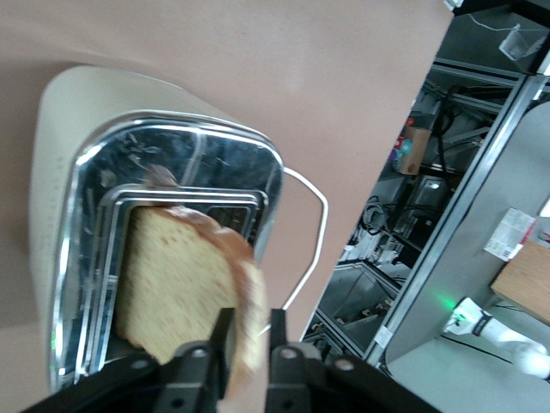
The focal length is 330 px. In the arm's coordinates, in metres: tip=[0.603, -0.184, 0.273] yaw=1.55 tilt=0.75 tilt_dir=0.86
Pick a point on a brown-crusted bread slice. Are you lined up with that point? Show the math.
Brown-crusted bread slice: pixel (185, 288)
Where the gripper would land, going straight down: (255, 329)
Gap right in the image ≈ -0.016 m
Gap up in the image ≈ -0.003 m
Image right, in the arm's axes = (cos(yaw), sin(yaw)) = (cos(1.55), sin(1.55)) = (0.021, 1.000)
Image up, in the arm's axes = (-sin(yaw), cos(yaw)) = (-1.000, 0.021)
Move = gap right × image right + gap up × image up = -0.016 × (0.021, 1.000) + (-0.003) × (-1.000, 0.021) = (0.003, -0.016) m
Target = tip + move = (0.603, -0.184) + (0.003, -0.016) = (0.606, -0.200) m
Length of the move = √(0.003² + (-0.016)²) = 0.016 m
Lined up (within 0.02 m)? 0.016 < 0.02, so yes
